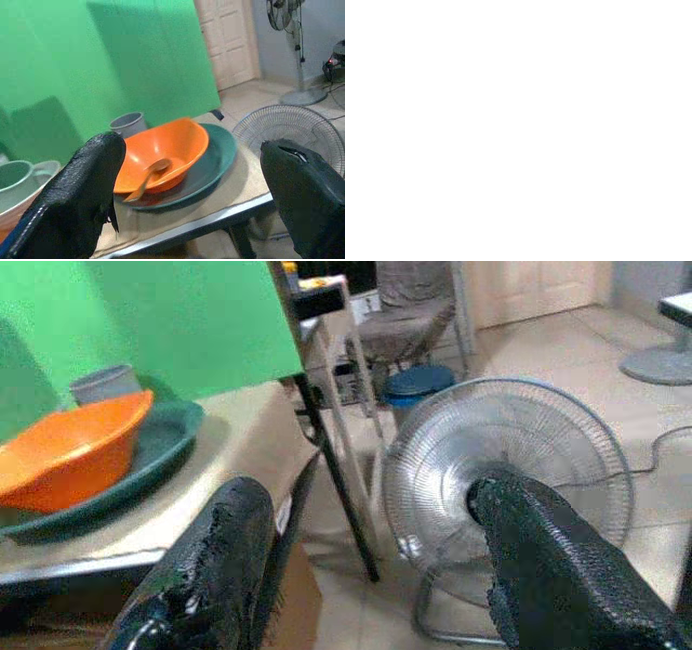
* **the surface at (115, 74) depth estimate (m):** 0.527
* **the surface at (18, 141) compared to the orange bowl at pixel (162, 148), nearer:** orange bowl at pixel (162, 148)
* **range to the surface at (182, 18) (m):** 0.505
